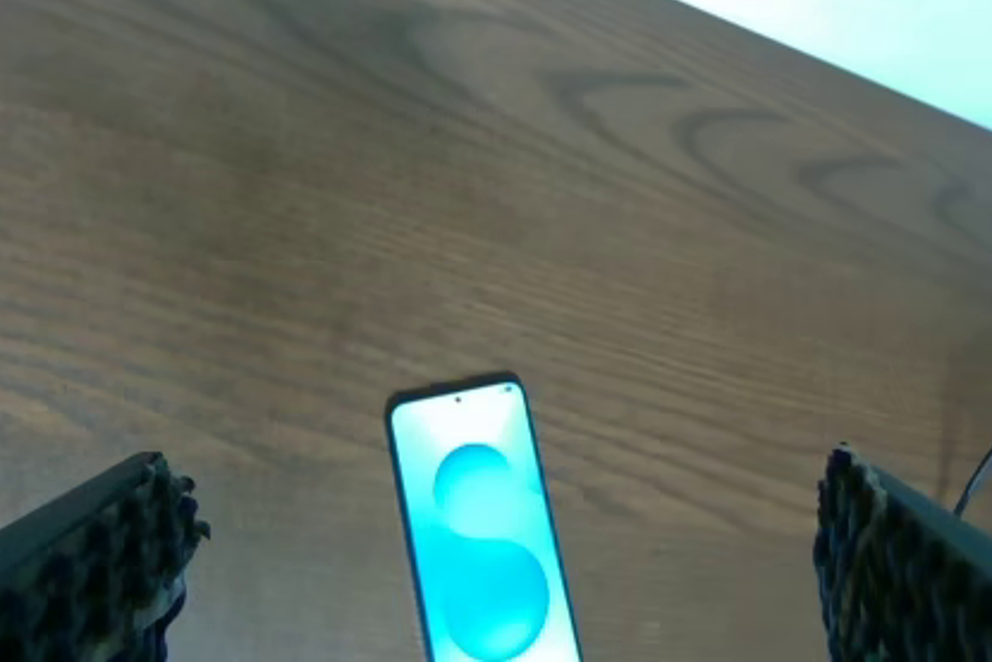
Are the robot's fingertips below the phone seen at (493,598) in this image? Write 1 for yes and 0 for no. 0
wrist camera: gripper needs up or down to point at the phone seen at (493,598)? down
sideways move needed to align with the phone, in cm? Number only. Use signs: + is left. 0.9
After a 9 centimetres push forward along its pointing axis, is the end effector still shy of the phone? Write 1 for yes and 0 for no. 1
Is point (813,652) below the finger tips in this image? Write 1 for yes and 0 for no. 1
